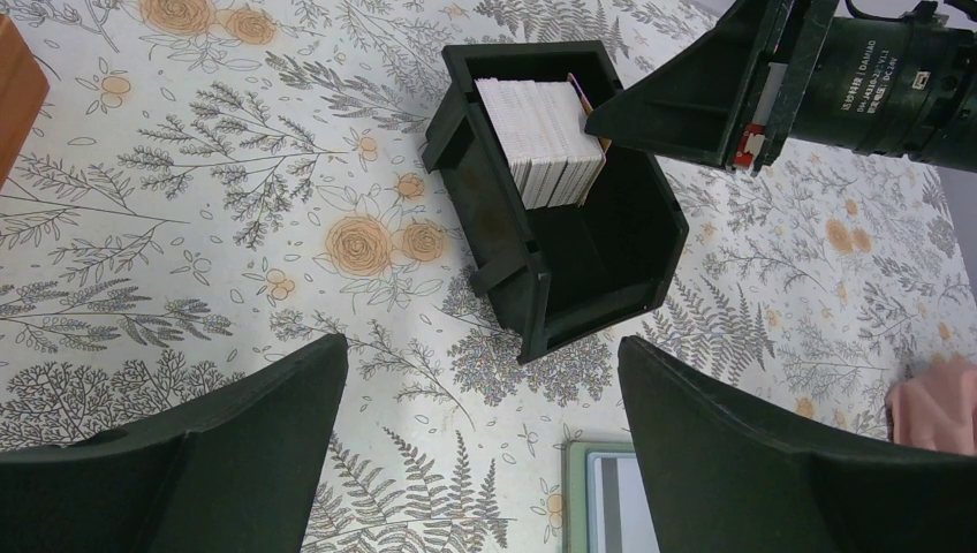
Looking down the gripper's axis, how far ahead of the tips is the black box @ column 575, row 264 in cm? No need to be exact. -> 16 cm along the approach axis.
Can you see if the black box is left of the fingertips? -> No
